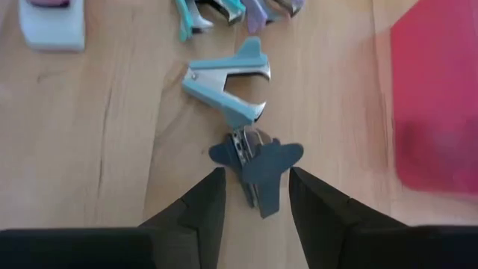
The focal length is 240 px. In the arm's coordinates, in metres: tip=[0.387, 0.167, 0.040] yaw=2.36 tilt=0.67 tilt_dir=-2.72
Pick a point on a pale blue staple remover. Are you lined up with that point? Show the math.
Pale blue staple remover: at (195, 25)
Going straight down, the gripper lands at: (251, 179)
Gap right in the image ≈ -0.031 m
Gap up in the image ≈ 0.095 m
Image right, in the arm's axes = (cos(yaw), sin(yaw)) = (cos(2.36), sin(2.36)) = (-0.710, 0.704)
Image up, in the arm's axes = (-sin(yaw), cos(yaw)) = (-0.704, -0.710)
Move = gap right × image right + gap up × image up = -0.031 × (-0.710, 0.704) + 0.095 × (-0.704, -0.710) = (-0.045, -0.089) m
New position = tip + move = (0.387, 0.167) + (-0.045, -0.089) = (0.342, 0.078) m
Distance to move = √((-0.045)² + (-0.089)²) = 0.100 m
Lined up (within 0.02 m)? 0.100 ≥ 0.02, so no
